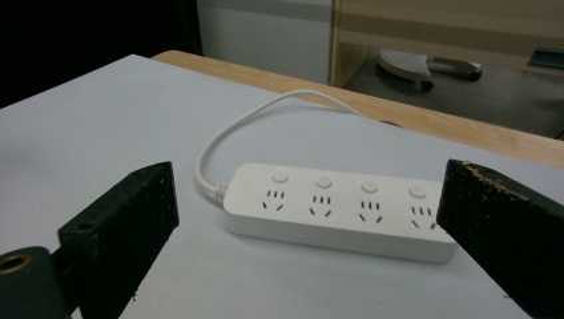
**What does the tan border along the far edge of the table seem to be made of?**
It seems to be made of wood or a wood-look material.

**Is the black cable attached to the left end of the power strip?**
A cable is attached to the left end, but it is white, not black.

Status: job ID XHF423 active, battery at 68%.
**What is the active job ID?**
XHF423

**How far is the surface at (268, 68) away from the strip at (337, 210)?**
161.4 cm

**What is the distance between the camera and the strip at (337, 210)?**
25.0 cm

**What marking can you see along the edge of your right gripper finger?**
It has rough, brownish worn flecks along its edge.

